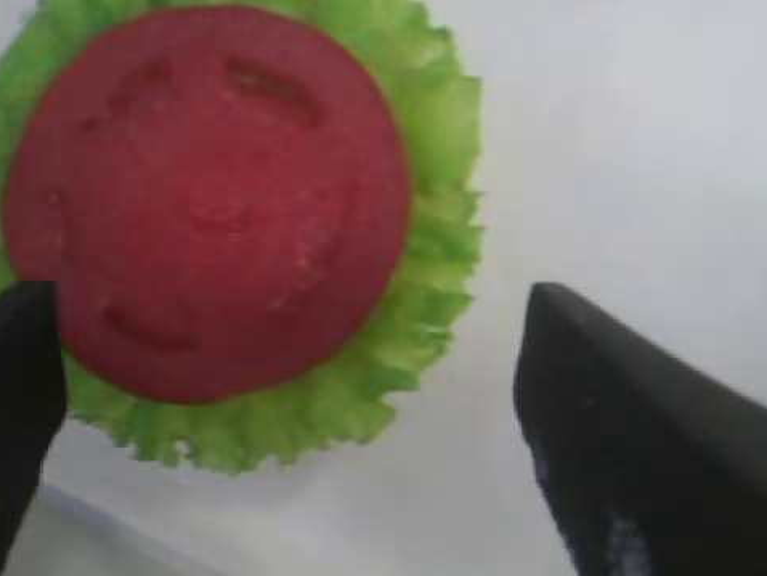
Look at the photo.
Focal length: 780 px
### The gripper must shift which way to line up with the tomato slice at pixel x=204, y=196, left or right?
left

### The gripper must shift which way to line up with the lettuce at pixel x=429, y=108, left or right?
right

### Along the gripper's axis, how far is the tomato slice at pixel x=204, y=196 ahead of the jaws?
4.0cm

### How far should the end effector advance along its axis to be level with the lettuce at pixel x=429, y=108?
5.3cm

